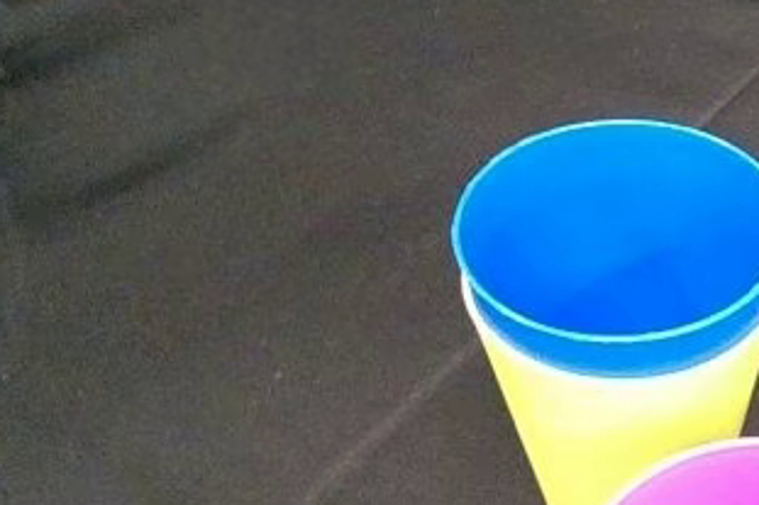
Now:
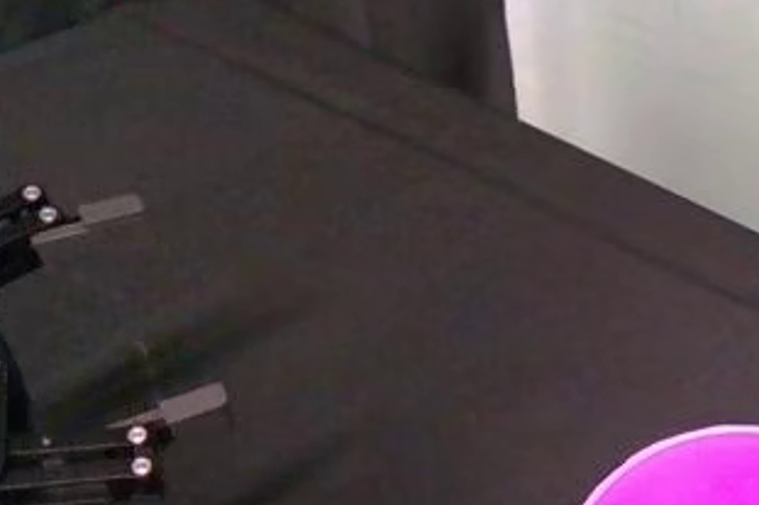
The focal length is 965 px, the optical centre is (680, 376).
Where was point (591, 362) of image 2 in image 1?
[511, 41]
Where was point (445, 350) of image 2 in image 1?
[345, 39]
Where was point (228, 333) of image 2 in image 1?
[93, 35]
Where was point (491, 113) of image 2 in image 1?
out of view
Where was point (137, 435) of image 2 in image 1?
out of view
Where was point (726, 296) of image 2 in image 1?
out of view
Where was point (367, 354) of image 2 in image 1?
[256, 47]
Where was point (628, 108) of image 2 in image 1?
out of view
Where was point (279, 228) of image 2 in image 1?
out of view
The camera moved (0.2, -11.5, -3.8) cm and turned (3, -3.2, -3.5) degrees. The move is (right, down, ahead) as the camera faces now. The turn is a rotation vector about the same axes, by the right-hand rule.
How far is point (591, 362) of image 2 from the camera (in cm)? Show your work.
Same point in image 1: (511, 41)
Lens distortion: small
Corrected for the turn = (511, 41) rotated by (-3, 3.2, 3.5) degrees = (587, 91)
Shift in y = 91 - 362 = -271 px
Pixels from centre = 91 - 376 = -285 px
Depth = (focal length · move down - pixels from centre · move ahead) / shift = (965 · (-11.5) - (-285) · (-3.8)) / (-271) = (-11097.5 - 1083) / (-271) = -12180.5 / (-271) = 44.9 cm
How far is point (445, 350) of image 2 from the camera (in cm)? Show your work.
Same point in image 1: (345, 39)
Lens distortion: small
Corrected for the turn = (345, 39) rotated by (-3, 3.2, 3.5) degrees = (428, 82)
Shift in y = 82 - 350 = -268 px
Pixels from centre = 82 - 376 = -294 px
Depth = (focal length · move down - pixels from centre · move ahead) / shift = (965 · (-11.5) - (-294) · (-3.8)) / (-268) = (-11097.5 - 1117.2) / (-268) = -12214.7 / (-268) = 45.6 cm
